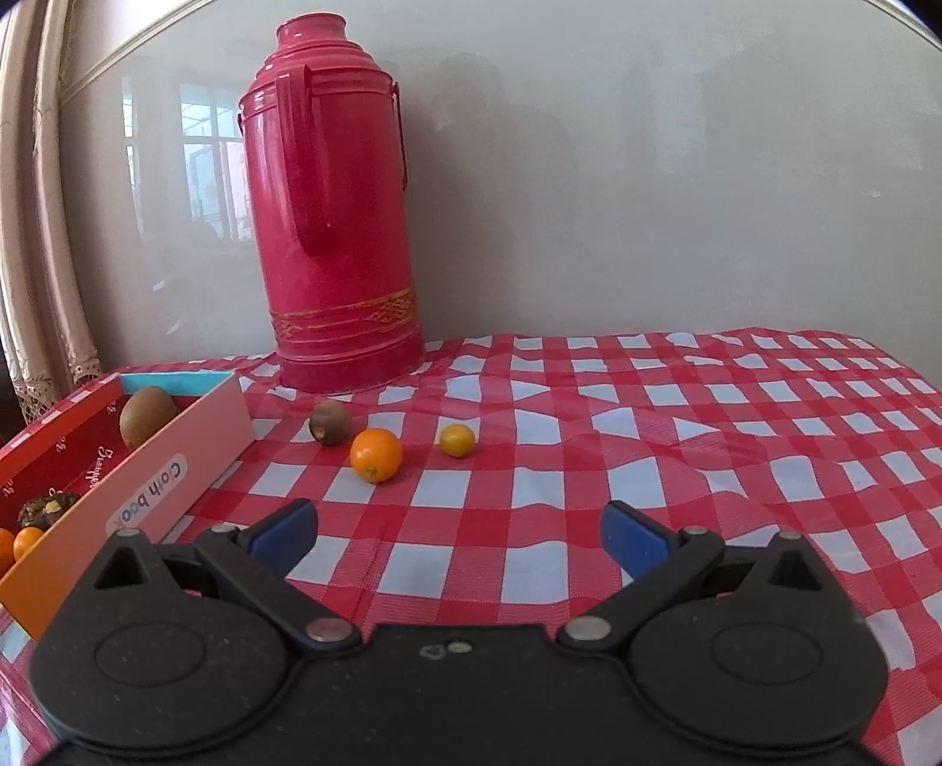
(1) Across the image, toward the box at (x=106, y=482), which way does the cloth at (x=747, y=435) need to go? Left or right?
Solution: left
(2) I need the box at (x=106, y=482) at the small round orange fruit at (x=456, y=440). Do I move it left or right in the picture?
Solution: right
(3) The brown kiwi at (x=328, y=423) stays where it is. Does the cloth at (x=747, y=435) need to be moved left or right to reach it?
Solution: left
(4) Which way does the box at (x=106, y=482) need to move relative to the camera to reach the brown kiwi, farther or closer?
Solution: farther
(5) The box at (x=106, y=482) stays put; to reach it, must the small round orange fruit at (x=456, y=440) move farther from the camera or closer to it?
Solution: closer
